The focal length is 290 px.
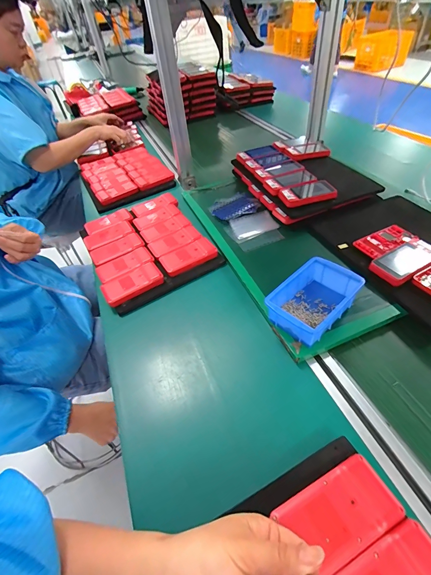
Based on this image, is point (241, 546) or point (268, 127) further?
point (268, 127)

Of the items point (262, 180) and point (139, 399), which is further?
point (262, 180)

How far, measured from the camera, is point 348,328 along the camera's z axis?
484 millimetres

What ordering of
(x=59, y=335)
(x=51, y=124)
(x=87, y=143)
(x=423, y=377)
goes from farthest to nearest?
1. (x=51, y=124)
2. (x=87, y=143)
3. (x=59, y=335)
4. (x=423, y=377)

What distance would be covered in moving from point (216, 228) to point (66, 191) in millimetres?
852

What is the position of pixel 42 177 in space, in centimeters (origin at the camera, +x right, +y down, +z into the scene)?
(-67.9, -43.0, 115.2)

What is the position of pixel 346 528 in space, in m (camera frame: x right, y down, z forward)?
(0.126, 0.231, 0.282)

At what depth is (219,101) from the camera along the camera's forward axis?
1411 mm

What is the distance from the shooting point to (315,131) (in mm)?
963

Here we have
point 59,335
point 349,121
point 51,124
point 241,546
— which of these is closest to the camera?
point 241,546

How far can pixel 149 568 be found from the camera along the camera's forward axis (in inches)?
8.93

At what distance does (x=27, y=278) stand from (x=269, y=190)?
62.7 centimetres

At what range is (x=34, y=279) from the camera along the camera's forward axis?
71.4cm

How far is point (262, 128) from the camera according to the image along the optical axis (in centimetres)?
130.3

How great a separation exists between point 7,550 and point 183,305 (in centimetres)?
40.6

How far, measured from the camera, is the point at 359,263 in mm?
572

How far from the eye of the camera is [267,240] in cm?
67.3

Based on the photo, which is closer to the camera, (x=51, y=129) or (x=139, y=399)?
(x=139, y=399)

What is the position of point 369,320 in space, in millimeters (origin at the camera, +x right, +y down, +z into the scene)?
(257, 56, 491)

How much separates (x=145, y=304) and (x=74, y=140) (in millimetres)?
865

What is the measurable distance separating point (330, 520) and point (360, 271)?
409 millimetres

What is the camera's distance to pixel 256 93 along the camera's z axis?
4.747 feet

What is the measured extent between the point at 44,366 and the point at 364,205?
2.708 feet
